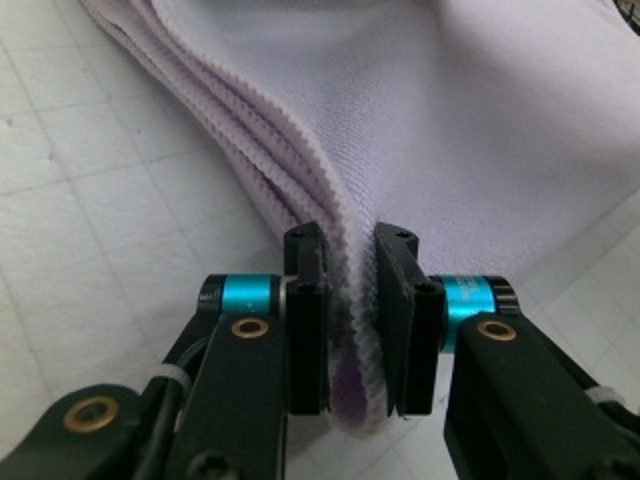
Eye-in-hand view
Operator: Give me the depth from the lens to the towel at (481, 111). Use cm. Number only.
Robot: 20
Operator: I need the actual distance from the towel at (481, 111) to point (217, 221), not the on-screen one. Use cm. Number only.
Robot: 14
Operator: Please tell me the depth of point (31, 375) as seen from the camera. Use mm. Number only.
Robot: 83
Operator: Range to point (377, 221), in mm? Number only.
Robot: 113
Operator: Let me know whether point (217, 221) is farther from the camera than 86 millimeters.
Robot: Yes.
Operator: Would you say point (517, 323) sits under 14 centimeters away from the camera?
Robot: Yes.
